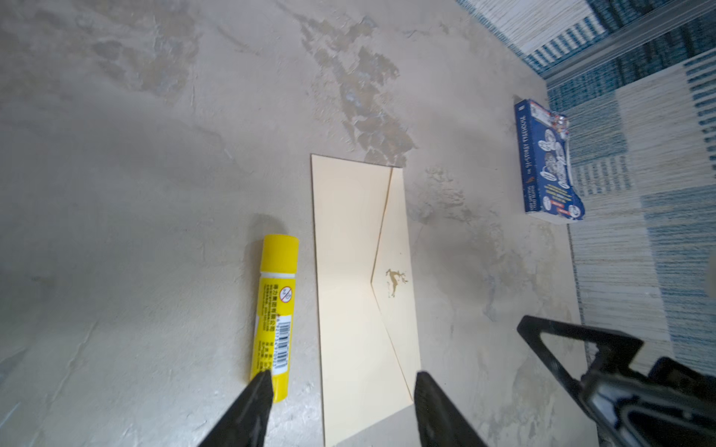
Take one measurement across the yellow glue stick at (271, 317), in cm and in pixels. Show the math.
Real size ≈ 2.4 cm
Endpoints: (256, 317), (292, 319)
Size in the image = √((292 − 256)² + (319 − 317)²) = 36 px
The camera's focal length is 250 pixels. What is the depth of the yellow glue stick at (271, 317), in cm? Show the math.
Distance from the camera = focal length × real size ÷ size in the image = 250 × 2.4 ÷ 36 = 16.7 cm
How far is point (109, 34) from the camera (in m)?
0.160
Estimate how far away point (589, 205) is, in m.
0.534
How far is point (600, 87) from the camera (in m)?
0.539
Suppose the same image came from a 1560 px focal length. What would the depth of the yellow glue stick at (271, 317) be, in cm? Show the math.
Distance from the camera = focal length × real size ÷ size in the image = 1560 × 2.4 ÷ 36 = 104.0 cm
